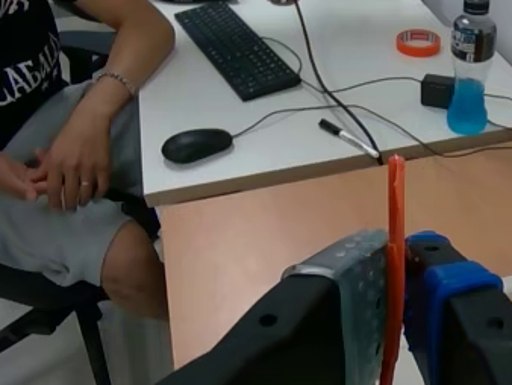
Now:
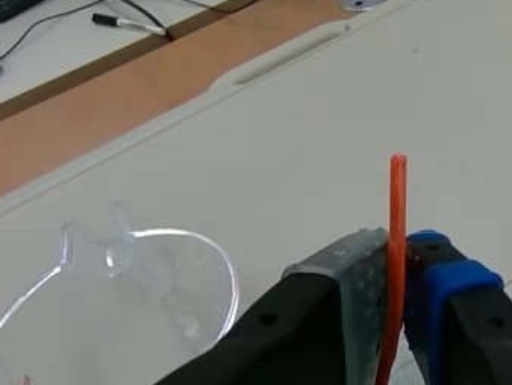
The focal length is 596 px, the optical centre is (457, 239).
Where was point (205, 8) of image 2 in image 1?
[417, 142]
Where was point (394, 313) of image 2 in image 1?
on the gripper
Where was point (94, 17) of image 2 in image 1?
[321, 122]
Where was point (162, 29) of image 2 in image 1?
[377, 152]
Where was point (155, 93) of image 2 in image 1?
[355, 214]
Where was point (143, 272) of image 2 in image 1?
out of view
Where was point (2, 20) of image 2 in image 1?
[245, 99]
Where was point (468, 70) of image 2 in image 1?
out of view
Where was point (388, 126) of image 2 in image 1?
out of view
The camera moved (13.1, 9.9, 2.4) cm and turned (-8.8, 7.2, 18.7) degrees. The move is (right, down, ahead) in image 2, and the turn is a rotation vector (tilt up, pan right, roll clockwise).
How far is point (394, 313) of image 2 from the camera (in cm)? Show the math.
In image 1: it moves with the camera, so can't triangulate
Depth by eye ≈ 11.9 cm
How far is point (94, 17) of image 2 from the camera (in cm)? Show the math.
In image 1: (321, 122)
Lens distortion: too large to triangulate
Depth by eye ≈ 88.6 cm
